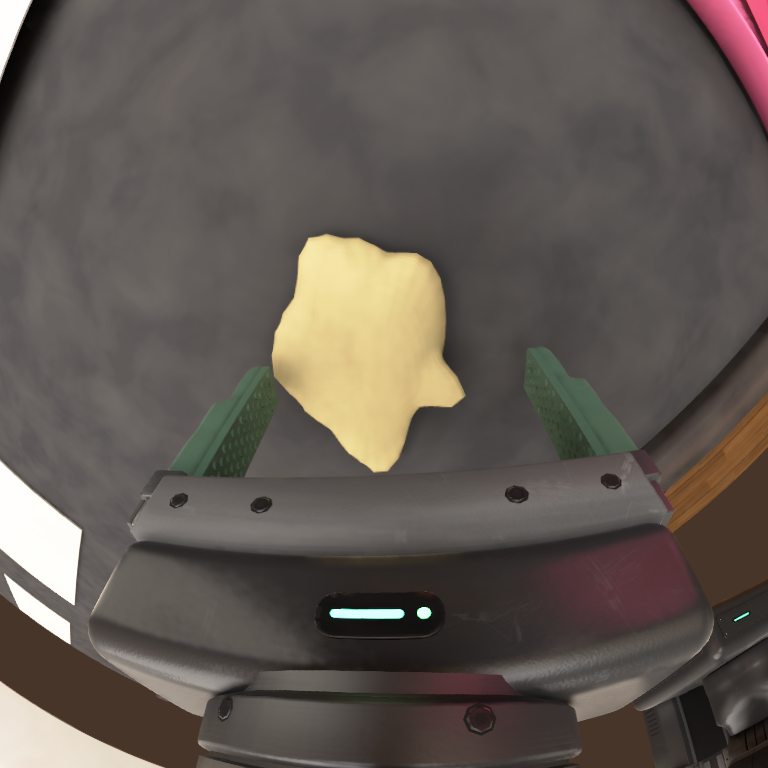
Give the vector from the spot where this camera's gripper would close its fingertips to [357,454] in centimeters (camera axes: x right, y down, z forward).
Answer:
(-1.9, 3.9, 2.7)

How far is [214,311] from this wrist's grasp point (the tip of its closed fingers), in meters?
0.096

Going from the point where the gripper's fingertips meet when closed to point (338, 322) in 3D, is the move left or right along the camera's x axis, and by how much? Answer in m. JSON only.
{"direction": "left", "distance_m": 0.025}

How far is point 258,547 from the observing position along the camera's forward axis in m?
0.063

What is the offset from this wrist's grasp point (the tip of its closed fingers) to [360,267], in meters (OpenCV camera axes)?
(-0.015, -0.043, -0.017)

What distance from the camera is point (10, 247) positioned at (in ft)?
0.498

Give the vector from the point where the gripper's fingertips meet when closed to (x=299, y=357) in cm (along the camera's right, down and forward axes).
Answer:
(-4.4, -0.9, 0.6)

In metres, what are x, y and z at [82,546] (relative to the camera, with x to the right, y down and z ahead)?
(-0.336, 0.181, 0.307)

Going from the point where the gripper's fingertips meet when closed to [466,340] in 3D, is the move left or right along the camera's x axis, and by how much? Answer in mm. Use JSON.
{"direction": "right", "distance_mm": 33}

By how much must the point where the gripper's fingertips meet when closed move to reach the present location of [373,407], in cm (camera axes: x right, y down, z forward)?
(-1.1, 1.4, 0.8)

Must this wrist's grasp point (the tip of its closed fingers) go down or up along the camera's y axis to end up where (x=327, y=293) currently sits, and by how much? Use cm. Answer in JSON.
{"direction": "up", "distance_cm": 3.3}

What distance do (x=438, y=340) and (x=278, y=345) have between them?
72 mm

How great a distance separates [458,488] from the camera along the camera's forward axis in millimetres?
72

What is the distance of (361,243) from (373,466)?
11.4 cm

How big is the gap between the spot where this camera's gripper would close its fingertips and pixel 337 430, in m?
0.043

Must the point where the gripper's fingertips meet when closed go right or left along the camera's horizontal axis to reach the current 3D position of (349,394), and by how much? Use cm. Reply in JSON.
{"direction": "left", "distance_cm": 2.1}

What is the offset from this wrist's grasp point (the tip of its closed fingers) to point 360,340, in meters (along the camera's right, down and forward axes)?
(-0.015, -0.014, -0.011)

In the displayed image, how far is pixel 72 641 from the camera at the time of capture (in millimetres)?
610

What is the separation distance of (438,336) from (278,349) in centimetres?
7.2

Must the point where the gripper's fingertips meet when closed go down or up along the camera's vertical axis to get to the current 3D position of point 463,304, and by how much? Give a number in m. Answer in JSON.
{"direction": "up", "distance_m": 0.033}
